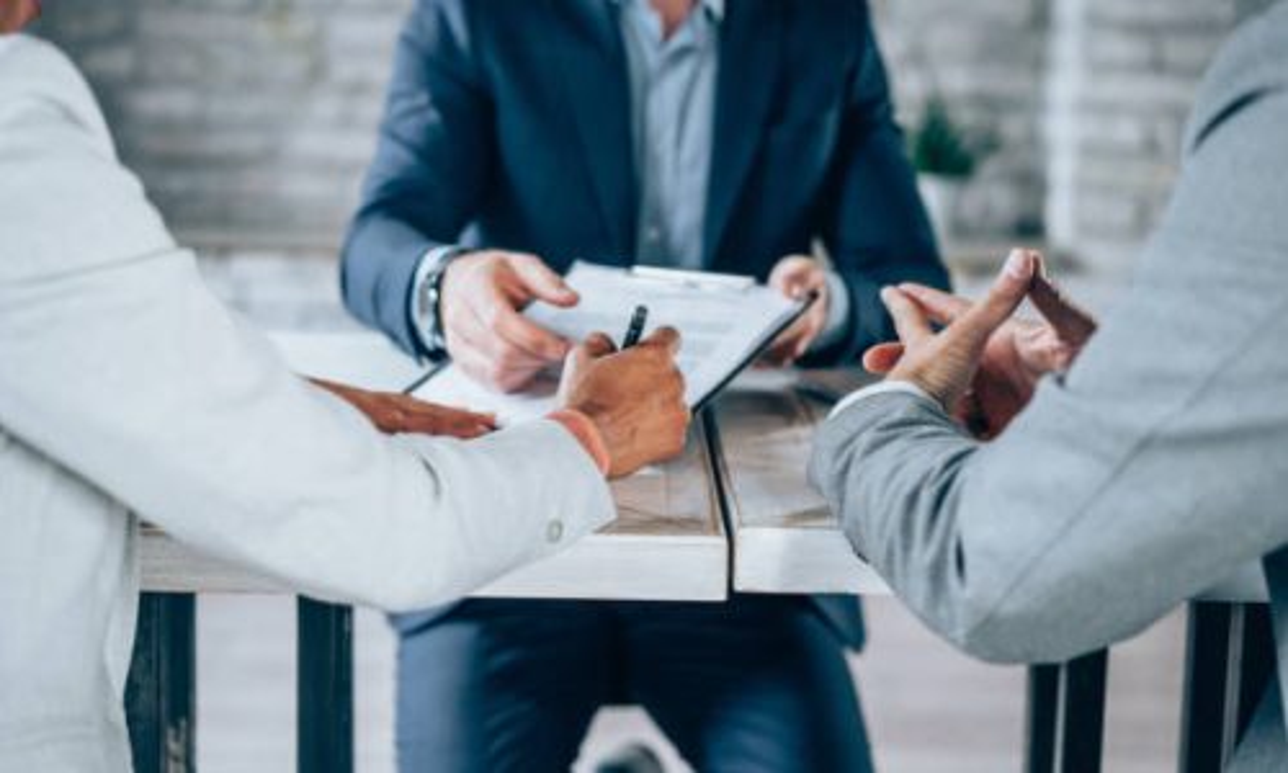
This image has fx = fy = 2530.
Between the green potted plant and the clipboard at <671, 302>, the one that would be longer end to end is the clipboard.
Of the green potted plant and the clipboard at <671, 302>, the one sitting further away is the green potted plant.
